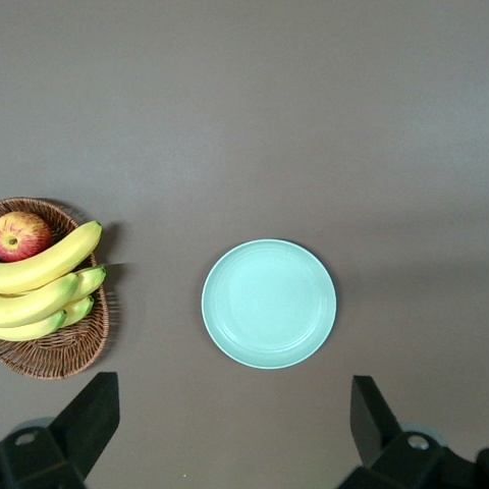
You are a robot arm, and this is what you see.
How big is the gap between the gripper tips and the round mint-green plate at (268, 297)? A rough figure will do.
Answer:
About 44cm
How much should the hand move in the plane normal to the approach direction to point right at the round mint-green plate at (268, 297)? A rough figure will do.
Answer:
Right by 2cm, down by 5cm
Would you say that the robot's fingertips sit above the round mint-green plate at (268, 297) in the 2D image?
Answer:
No
